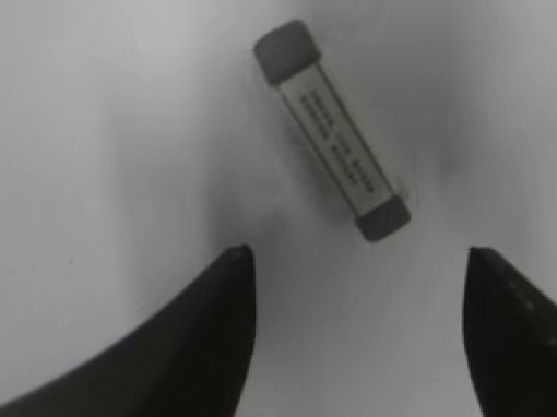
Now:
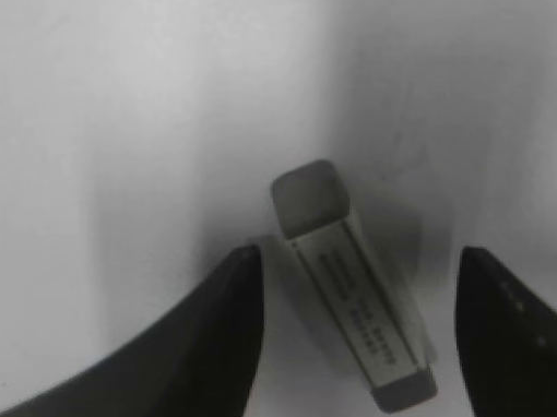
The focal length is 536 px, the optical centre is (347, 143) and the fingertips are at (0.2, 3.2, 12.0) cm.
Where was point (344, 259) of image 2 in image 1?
[322, 100]
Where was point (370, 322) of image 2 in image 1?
[349, 156]
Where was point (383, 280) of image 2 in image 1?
[357, 117]
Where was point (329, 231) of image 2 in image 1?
[307, 75]
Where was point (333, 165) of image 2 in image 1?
[304, 22]
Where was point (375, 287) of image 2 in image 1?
[350, 124]
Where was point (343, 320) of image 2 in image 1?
[326, 156]
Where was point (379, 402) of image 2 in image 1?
[363, 232]
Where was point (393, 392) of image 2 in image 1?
[375, 221]
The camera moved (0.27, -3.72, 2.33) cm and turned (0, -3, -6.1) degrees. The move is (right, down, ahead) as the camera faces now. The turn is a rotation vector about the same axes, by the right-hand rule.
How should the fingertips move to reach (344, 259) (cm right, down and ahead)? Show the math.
Match in image 1: (322, 100)
Lens distortion: small
Corrected for the turn = (322, 100) rotated by (0, 3, 6.1) degrees = (355, 99)
Shift in y = 99 - 259 = -160 px
Pixels from centre = 99 - 143 = -44 px
Depth = (focal length × move down - pixels from centre × move ahead) / shift = (536 × (-3.72) - (-44) × 2.33) / (-160) = (-1993.92 - (-102.52)) / (-160) = -1891.4 / (-160) = 11.8 cm
Right of the camera = (x - centre x) × depth / focal length = (344 - 347) × 11.8 / 536 = -0.1 cm
Down from the camera = (y - centre y) × depth / focal length = (259 - 143) × 11.8 / 536 = 2.6 cm
From the fingertips = (right, down, depth) - fingertips = (-0.1, 2.6, 11.8) - (0.2, 3.2, 12.0) = (-0.3, -0.6, -0.2) cm
Between the fingers? yes
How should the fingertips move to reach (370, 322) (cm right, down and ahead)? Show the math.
Match in image 1: (349, 156)
Lens distortion: small
Corrected for the turn = (349, 156) rotated by (0, 3, 6.1) degrees = (376, 158)
Shift in y = 158 - 322 = -164 px
Pixels from centre = 158 - 143 = 15 px
Depth = (focal length × move down - pixels from centre × move ahead) / shift = (536 × (-3.72) - 15 × 2.33) / (-164) = (-1993.92 - 34.95) / (-164) = -2028.87 / (-164) = 12.4 cm
Right of the camera = (x - centre x) × depth / focal length = (370 - 347) × 12.4 / 536 = 0.5 cm
Down from the camera = (y - centre y) × depth / focal length = (322 - 143) × 12.4 / 536 = 4.1 cm
From the fingertips = (right, down, depth) - fingertips = (0.5, 4.1, 12.4) - (0.2, 3.2, 12.0) = (0.3, 0.9, 0.4) cm
Between the fingers? yes
